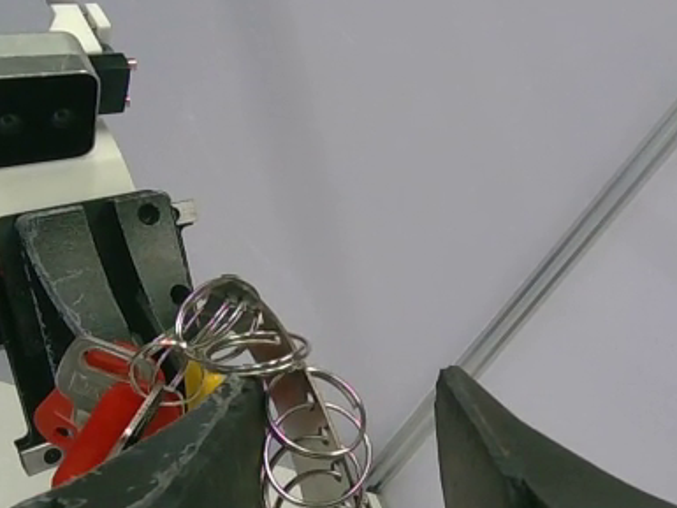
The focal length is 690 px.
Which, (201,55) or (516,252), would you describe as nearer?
(201,55)

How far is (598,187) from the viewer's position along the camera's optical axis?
94.0 cm

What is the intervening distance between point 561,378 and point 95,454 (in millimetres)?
780

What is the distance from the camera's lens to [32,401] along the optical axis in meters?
0.246

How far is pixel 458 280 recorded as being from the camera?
947 mm

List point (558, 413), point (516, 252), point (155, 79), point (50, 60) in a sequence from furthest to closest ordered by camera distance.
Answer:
point (516, 252) → point (558, 413) → point (155, 79) → point (50, 60)

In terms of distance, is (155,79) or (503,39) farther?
(503,39)

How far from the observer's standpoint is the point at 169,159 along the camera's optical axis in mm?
750

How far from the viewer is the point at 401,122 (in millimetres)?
807

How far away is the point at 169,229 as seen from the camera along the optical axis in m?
0.249

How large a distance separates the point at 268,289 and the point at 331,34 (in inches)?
12.36

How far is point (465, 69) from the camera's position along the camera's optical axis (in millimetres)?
798

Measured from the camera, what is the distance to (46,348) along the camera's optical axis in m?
0.234

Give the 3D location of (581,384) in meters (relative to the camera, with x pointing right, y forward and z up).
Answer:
(0.309, 0.852, -0.166)

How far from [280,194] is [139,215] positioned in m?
0.564

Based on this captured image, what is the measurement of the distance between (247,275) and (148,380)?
64.1cm

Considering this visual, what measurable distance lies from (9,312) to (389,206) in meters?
0.650

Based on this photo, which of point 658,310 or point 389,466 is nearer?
point 658,310

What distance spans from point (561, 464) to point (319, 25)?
692 mm

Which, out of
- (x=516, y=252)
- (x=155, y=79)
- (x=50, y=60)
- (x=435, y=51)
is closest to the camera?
(x=50, y=60)

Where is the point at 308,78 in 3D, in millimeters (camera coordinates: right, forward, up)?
(-32, 751, 188)

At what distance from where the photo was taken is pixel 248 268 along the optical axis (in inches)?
33.13

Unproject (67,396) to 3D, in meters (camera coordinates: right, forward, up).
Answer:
(-0.088, 0.222, -0.047)
